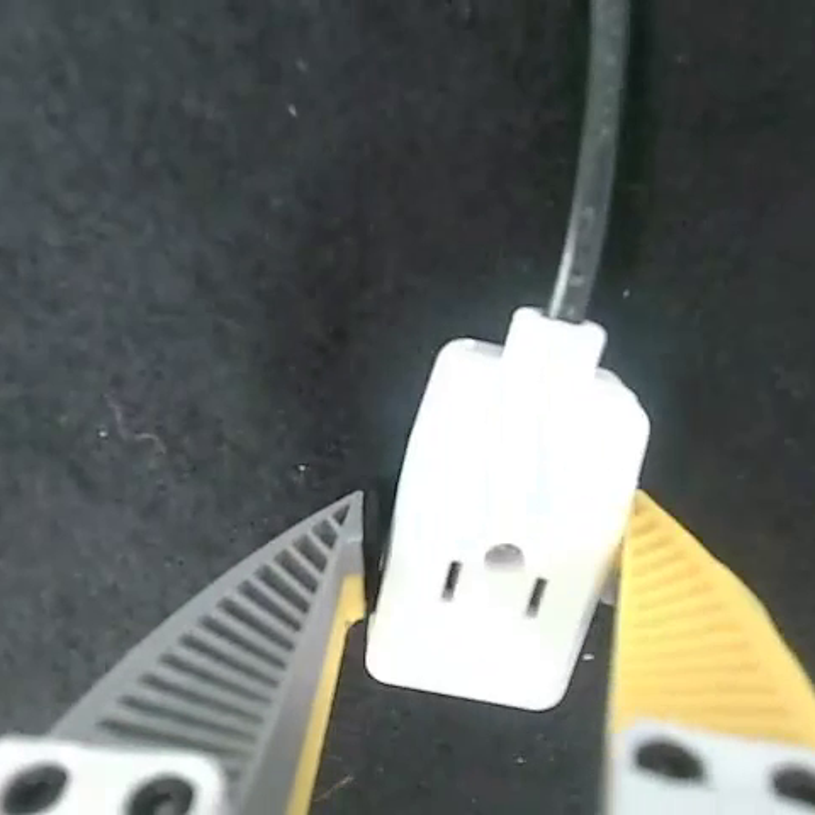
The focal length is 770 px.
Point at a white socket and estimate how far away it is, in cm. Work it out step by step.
Position in the image: (525, 442)
Edges: (464, 696), (624, 55)
Span in the image = √((624 − 464)² + (696 − 55)²) = 661 px
Actual span ≈ 8.9 cm
Depth = focal length × actual span / span in the image = 770 × 8.9 / 661 = 10.4 cm
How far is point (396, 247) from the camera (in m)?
0.107
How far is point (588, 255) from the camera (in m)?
0.101
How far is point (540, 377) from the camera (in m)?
0.099
